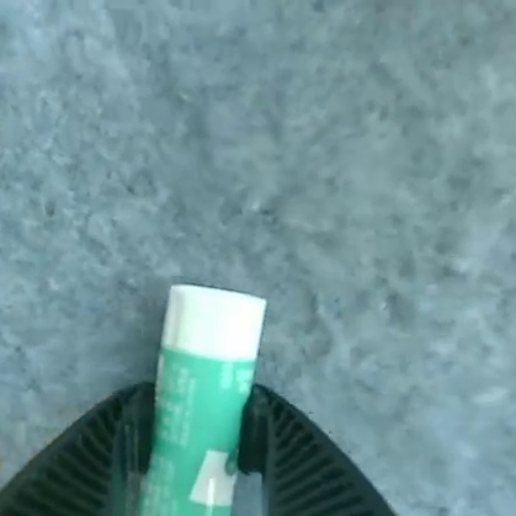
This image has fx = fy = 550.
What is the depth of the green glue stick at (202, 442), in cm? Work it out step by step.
Real span: about 1.8 cm
Endpoints: (154, 434), (238, 448)
Span in pixels = sqrt((238 - 154)^2 + (448 - 434)^2) = 85 px
Depth = focal length * real span / span in pixels = 550 * 1.8 / 85 = 11.6 cm
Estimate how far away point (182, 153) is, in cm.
14.9
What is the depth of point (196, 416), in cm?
11.5
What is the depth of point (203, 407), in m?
0.115
